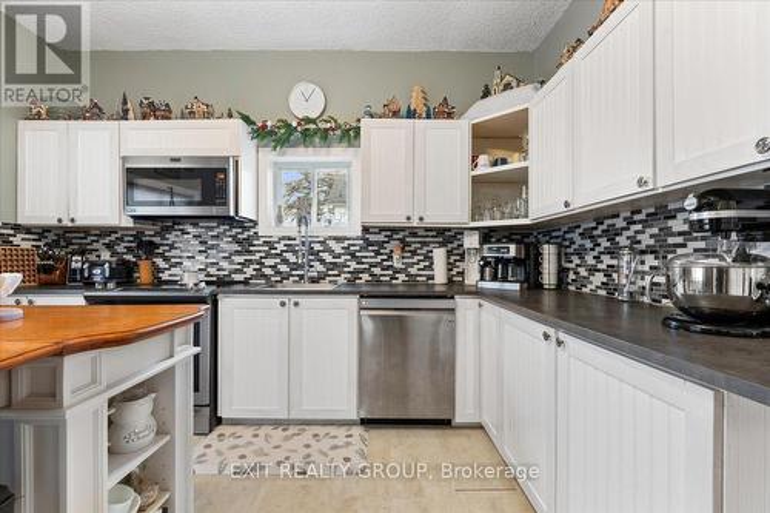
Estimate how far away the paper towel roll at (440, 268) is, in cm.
317.8
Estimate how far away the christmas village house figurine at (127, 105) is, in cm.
304.7
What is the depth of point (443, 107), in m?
3.035
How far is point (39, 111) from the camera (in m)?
3.035
